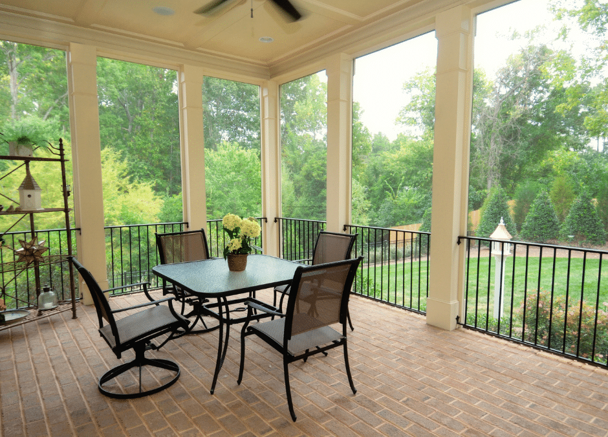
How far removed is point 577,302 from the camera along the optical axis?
2967mm

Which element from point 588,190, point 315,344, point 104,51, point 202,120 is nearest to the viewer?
point 315,344

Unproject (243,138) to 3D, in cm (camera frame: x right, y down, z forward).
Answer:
(-98, -131, 586)

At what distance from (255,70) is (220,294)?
4.34 metres

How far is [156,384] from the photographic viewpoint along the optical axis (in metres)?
2.49

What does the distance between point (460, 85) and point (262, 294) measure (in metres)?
3.26

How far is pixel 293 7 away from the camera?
10.9 ft

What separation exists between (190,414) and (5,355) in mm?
1979

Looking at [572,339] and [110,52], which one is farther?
[110,52]

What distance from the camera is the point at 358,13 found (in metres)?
3.80

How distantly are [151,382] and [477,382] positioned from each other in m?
2.27

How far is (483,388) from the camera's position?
95.2 inches

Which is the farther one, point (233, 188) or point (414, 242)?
point (233, 188)

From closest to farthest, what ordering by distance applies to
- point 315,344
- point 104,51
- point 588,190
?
point 315,344, point 588,190, point 104,51

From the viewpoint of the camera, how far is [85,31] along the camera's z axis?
416cm

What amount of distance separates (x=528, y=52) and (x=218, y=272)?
3170mm

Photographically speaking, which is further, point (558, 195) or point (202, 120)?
point (202, 120)

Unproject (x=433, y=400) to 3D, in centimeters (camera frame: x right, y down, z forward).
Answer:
(82, 115, 228)

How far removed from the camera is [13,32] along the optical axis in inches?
150

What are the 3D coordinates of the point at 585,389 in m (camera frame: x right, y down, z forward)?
(1.88, 1.14, 2.41)

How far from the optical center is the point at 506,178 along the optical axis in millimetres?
3260

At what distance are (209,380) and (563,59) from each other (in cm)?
364

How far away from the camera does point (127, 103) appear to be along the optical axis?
4.87 meters
